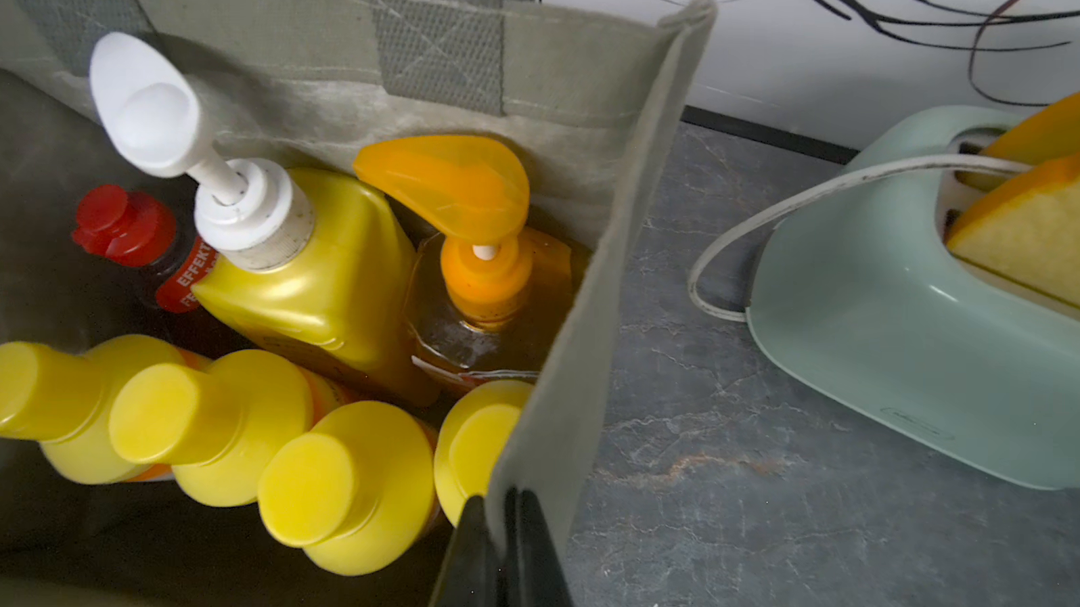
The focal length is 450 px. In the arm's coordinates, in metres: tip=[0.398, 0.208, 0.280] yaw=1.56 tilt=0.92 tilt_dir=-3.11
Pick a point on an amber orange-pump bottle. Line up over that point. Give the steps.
Amber orange-pump bottle: pixel (480, 308)
Spot straight below the gripper: (520, 499)
Gap right in the picture ≈ -0.010 m
Gap up in the picture ≈ 0.061 m
Picture right, in the arm's axes = (cos(yaw), sin(yaw)) = (cos(1.56), sin(1.56)) = (0.011, 1.000)
Picture up, in the arm's axes = (-sin(yaw), cos(yaw)) = (-1.000, 0.011)
Move = gap right * picture right + gap up * picture up = -0.010 * (0.011, 1.000) + 0.061 * (-1.000, 0.011) = (-0.061, -0.009) m
Target = tip + move = (0.398, 0.208) + (-0.061, -0.009) = (0.337, 0.199) m
Distance to move = sqrt((-0.061)^2 + (-0.009)^2) = 0.062 m
Lined up before the move (within 0.02 m)? 0.062 >= 0.02, so no
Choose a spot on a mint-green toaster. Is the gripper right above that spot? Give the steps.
Mint-green toaster: pixel (917, 342)
Spot straight below the gripper: (520, 499)
Gap right in the picture ≈ 0.214 m
Gap up in the picture ≈ 0.071 m
Picture right, in the arm's axes = (cos(yaw), sin(yaw)) = (cos(1.56), sin(1.56)) = (0.011, 1.000)
Picture up, in the arm's axes = (-sin(yaw), cos(yaw)) = (-1.000, 0.011)
Move = gap right * picture right + gap up * picture up = 0.214 * (0.011, 1.000) + 0.071 * (-1.000, 0.011) = (-0.069, 0.215) m
Target = tip + move = (0.398, 0.208) + (-0.069, 0.215) = (0.329, 0.423) m
Distance to move = sqrt((-0.069)^2 + 0.215^2) = 0.226 m
Lined up (within 0.02 m)? 0.226 >= 0.02, so no
